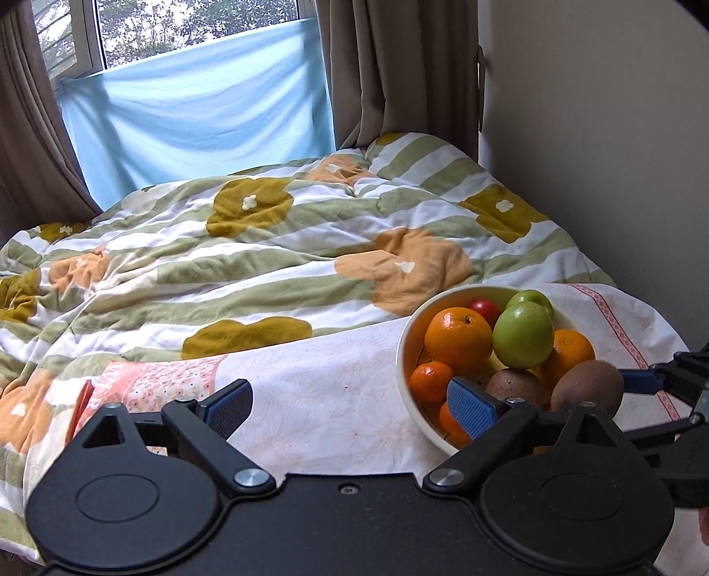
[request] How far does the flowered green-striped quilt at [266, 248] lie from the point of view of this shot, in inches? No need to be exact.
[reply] 29
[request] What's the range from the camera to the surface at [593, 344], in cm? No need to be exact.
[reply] 29
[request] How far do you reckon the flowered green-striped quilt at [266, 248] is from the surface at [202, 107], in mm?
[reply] 869
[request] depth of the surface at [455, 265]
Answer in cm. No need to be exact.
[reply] 66
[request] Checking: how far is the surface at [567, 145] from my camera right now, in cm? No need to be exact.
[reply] 77
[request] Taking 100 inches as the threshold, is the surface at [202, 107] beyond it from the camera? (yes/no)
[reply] No
